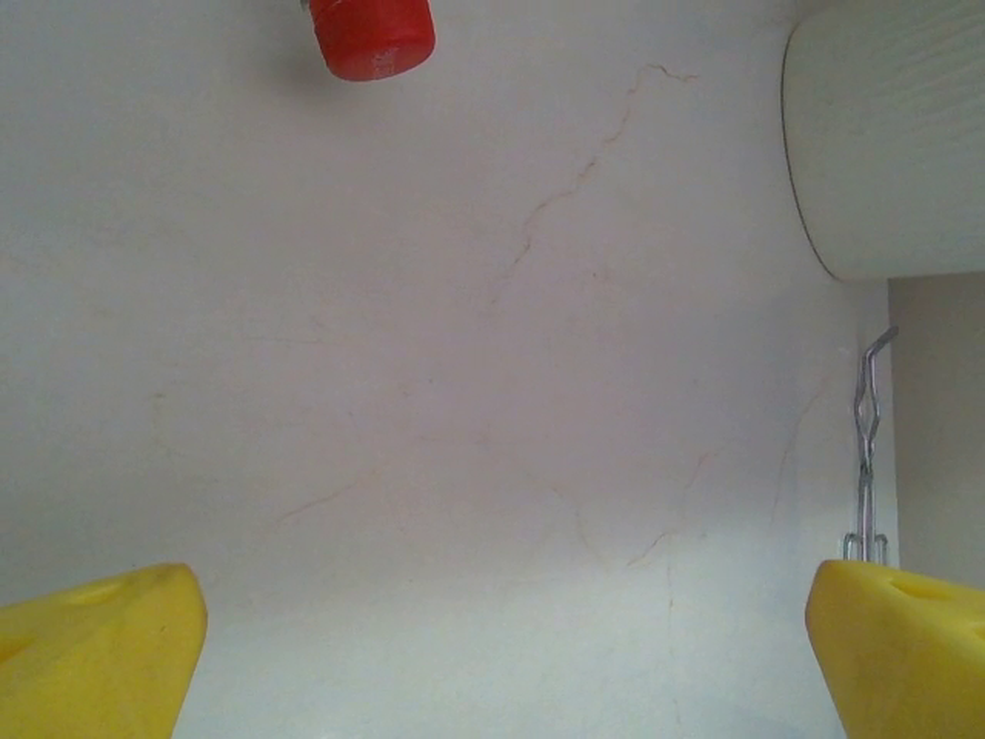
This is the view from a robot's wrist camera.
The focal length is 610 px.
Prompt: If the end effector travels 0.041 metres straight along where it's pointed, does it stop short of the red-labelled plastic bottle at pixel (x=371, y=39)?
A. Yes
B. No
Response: A

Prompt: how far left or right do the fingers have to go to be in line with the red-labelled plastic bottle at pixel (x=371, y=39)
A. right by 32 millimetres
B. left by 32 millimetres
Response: B

